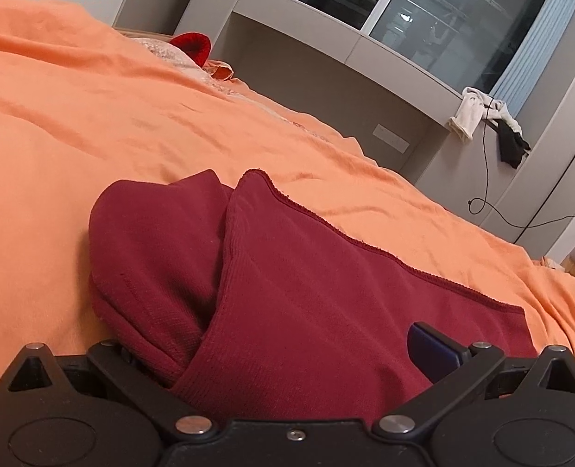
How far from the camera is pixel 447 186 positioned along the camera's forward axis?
5.751ft

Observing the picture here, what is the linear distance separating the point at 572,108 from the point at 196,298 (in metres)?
2.241

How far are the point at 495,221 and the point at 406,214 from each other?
1582 millimetres

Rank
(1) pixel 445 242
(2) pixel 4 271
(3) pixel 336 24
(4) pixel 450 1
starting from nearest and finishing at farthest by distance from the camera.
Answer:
(2) pixel 4 271, (1) pixel 445 242, (3) pixel 336 24, (4) pixel 450 1

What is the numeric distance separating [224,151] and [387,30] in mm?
2354

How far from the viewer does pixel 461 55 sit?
2150 millimetres

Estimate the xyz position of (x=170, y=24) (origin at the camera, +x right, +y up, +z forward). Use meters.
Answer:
(-0.785, 1.391, 1.917)

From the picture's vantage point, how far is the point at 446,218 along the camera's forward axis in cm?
68.4

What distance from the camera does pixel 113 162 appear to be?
0.228 m

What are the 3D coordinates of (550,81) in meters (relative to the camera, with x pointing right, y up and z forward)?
(1.653, 0.985, 1.579)

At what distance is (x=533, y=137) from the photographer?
1.594 m

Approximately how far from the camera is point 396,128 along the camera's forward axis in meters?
2.189

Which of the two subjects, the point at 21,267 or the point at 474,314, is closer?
the point at 21,267

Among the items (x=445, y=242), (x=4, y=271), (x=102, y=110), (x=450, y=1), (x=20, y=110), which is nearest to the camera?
(x=4, y=271)

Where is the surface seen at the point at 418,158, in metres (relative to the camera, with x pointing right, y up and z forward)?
(0.801, 0.467, 2.003)

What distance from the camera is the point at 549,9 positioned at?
1.516m

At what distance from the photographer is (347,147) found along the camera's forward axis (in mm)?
1209

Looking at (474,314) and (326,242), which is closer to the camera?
(326,242)

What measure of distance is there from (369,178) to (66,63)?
1.789 ft

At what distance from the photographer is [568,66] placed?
4.650 ft

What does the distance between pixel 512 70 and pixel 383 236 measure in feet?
7.268

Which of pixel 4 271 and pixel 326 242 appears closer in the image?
pixel 4 271

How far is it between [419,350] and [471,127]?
177.0 cm
